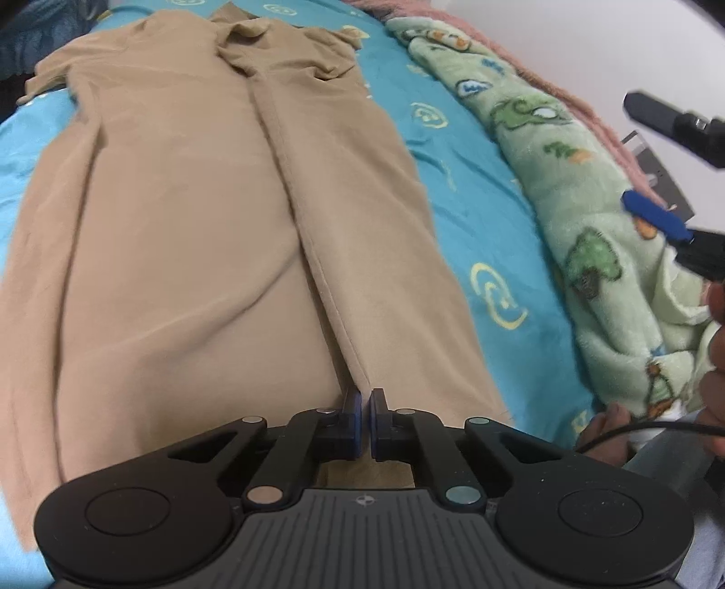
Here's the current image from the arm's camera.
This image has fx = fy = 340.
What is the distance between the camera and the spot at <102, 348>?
13.0 cm
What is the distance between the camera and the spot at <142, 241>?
16.3 cm
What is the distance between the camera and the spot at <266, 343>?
17.4 cm
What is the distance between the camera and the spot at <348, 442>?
9.8 cm
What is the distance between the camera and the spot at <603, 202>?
33.9 cm
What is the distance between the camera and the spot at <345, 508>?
5.7 cm
